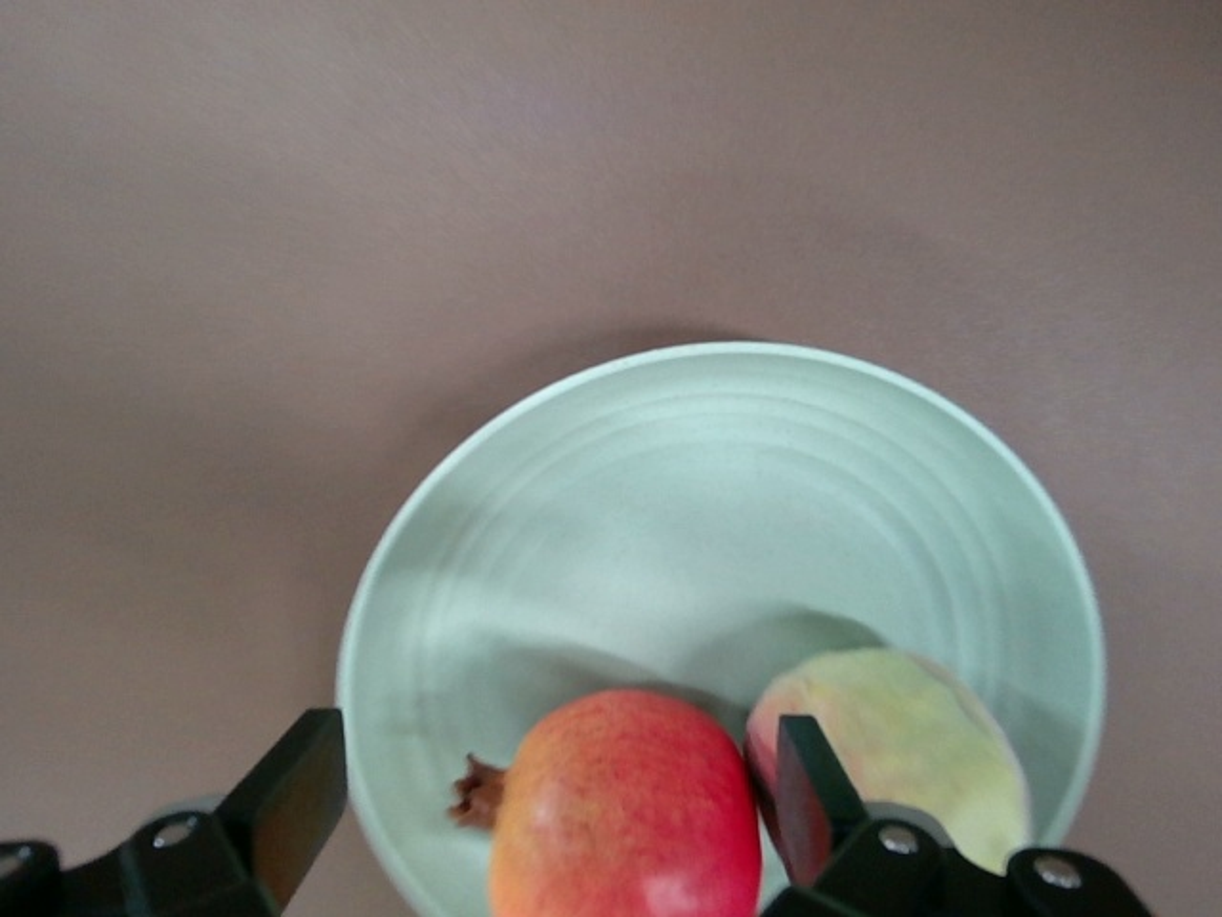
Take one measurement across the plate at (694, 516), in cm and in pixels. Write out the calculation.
Real size ~ 21.2 cm
Edges: (341, 661), (1085, 567)
Size in the image = sqrt((1085 - 341)**2 + (661 - 567)**2) = 750 px
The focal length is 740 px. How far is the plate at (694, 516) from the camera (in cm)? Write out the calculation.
Depth = focal length * real size / size in the image = 740 * 21.2 / 750 = 20.9 cm
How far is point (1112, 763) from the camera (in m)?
0.25
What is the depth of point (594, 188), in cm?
21.1
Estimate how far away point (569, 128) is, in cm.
20.8
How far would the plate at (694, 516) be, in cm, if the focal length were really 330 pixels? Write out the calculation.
Depth = focal length * real size / size in the image = 330 * 21.2 / 750 = 9.3 cm
